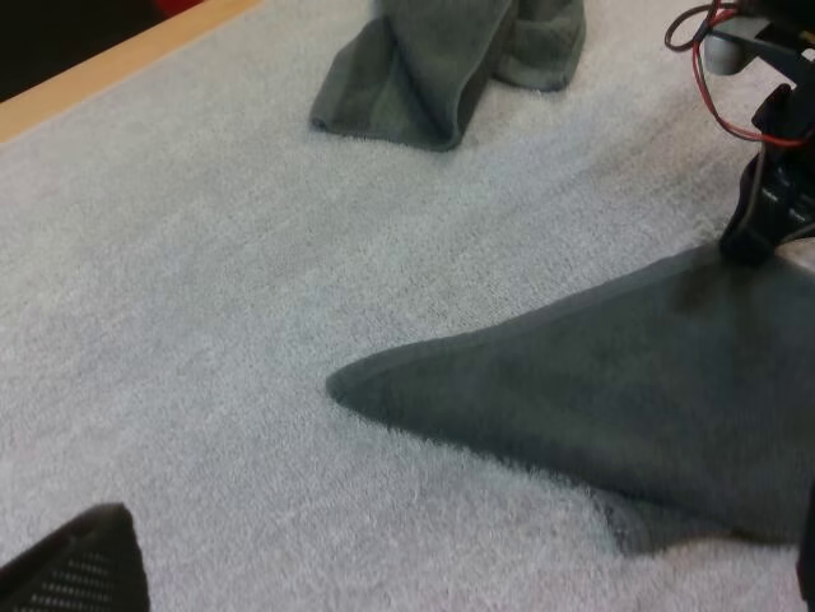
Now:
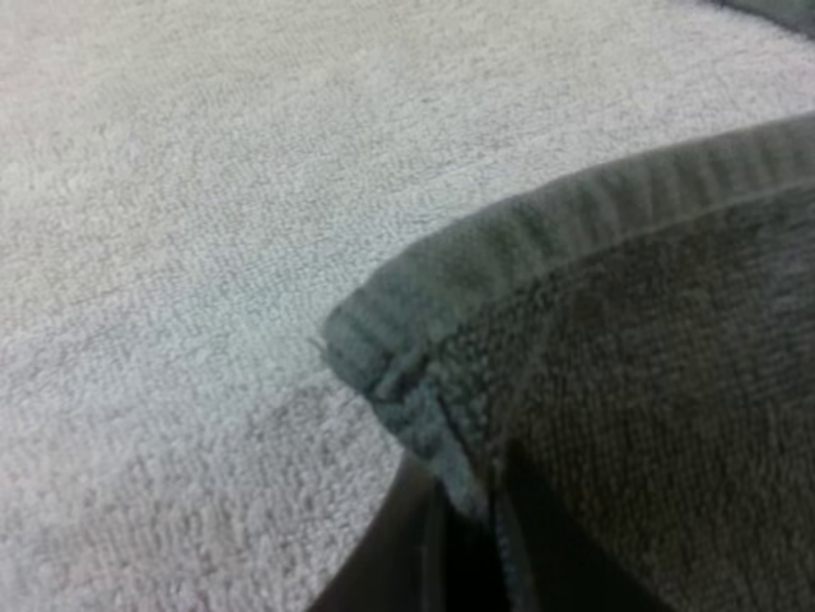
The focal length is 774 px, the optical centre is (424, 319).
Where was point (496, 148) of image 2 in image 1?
[266, 231]
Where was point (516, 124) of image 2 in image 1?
[273, 217]
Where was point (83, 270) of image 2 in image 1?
[91, 327]
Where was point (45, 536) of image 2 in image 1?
[108, 426]
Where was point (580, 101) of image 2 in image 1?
[301, 200]
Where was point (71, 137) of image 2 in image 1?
[67, 272]
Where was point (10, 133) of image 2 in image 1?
[37, 277]
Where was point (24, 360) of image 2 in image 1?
[78, 368]
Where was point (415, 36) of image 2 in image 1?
[219, 185]
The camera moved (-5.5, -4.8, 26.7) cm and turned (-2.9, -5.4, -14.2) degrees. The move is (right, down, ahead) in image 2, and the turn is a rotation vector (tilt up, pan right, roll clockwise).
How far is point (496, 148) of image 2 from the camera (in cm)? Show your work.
Match in image 1: (266, 231)
Lens distortion: small
Without the rotation = (266, 231) rotated by (2.9, 5.4, 14.2) degrees = (370, 166)
Parallax in x = 370 - 496 = -126 px
Pixels from centre = 370 - 424 = -54 px
Depth = (focal length * move right - pixels from centre * move ahead) / parallax = (774 * (-5.5) - (-54) * 26.7) / (-126) = (-4257 - (-1441.8)) / (-126) = -2815.2 / (-126) = 22.3 cm
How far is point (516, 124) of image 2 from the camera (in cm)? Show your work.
Match in image 1: (273, 217)
Lens distortion: small
Without the rotation = (273, 217) rotated by (2.9, 5.4, 14.2) degrees = (380, 154)
Parallax in x = 380 - 516 = -136 px
Pixels from centre = 380 - 424 = -44 px
Depth = (focal length * move right - pixels from centre * move ahead) / parallax = (774 * (-5.5) - (-44) * 26.7) / (-136) = (-4257 - (-1174.8)) / (-136) = -3082.2 / (-136) = 22.7 cm
